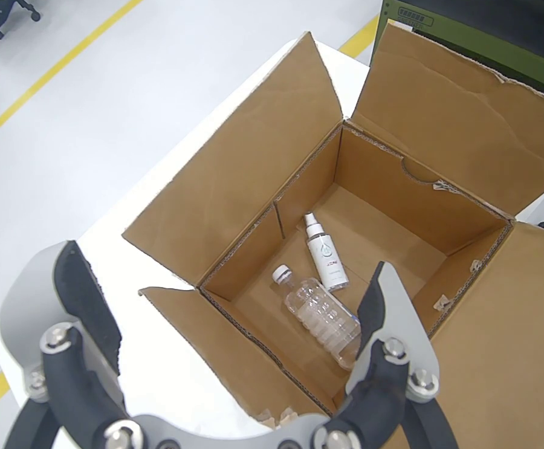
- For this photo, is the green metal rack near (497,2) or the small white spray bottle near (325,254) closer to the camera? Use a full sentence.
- Comparing the green metal rack near (497,2) with the small white spray bottle near (325,254), the nearer to the camera is the small white spray bottle.
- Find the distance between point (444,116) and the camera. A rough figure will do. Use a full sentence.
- From the look of it, point (444,116) is 349 mm from the camera.
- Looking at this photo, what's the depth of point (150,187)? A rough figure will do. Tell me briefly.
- Point (150,187) sits 604 mm from the camera.
